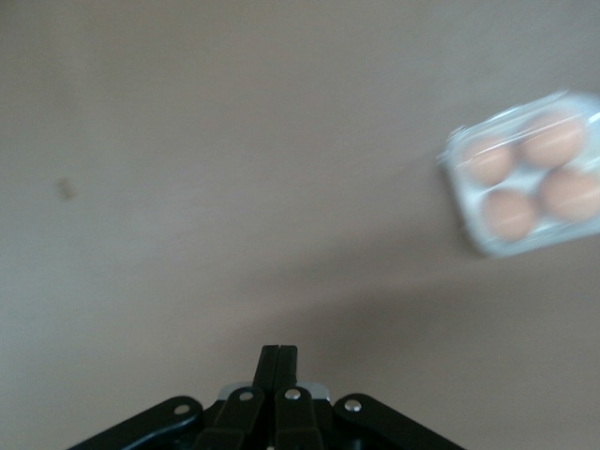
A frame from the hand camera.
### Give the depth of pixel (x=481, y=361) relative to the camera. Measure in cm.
34.7

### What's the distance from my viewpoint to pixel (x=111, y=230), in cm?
48.1

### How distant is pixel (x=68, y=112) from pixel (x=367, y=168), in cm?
39.7

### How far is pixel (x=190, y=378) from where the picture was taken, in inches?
18.8

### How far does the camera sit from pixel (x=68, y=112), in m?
0.470

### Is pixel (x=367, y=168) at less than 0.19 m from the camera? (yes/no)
No

